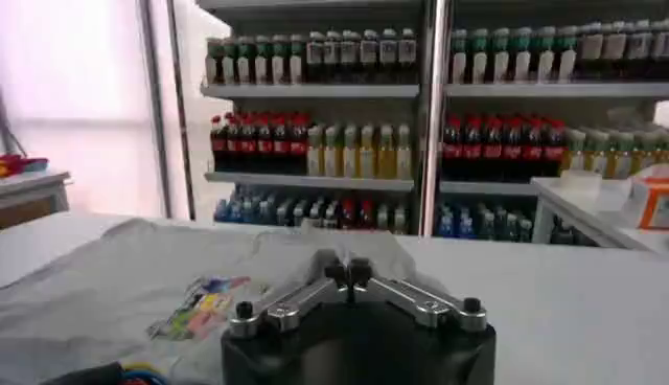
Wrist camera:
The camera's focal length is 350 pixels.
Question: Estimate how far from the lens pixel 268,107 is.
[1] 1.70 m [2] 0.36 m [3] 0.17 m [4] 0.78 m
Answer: 1

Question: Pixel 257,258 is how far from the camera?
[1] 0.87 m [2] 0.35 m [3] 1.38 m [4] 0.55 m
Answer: 4

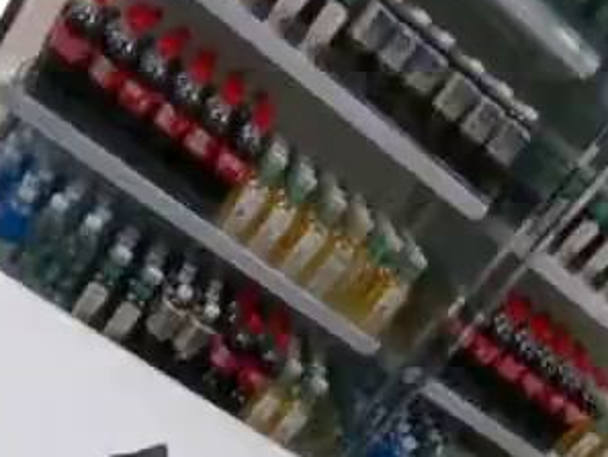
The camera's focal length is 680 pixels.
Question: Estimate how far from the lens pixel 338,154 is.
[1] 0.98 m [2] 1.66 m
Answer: 2

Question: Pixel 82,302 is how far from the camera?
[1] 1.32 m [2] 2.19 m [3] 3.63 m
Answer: 1

